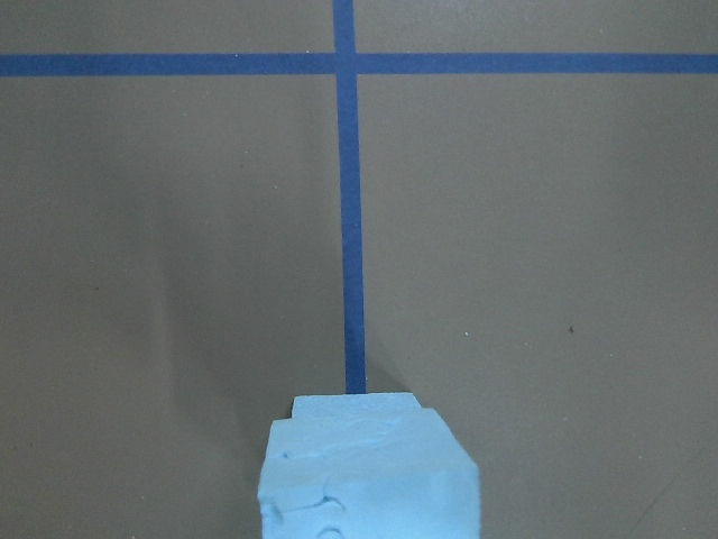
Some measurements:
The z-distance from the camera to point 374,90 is 25.4 cm.
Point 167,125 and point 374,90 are 10.0 cm apart.
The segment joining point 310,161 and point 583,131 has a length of 14.0 cm.
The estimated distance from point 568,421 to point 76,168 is 27.3 cm.
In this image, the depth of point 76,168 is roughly 24.1 cm.
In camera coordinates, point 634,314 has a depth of 27.3 cm.
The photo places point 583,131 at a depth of 26.6 cm.
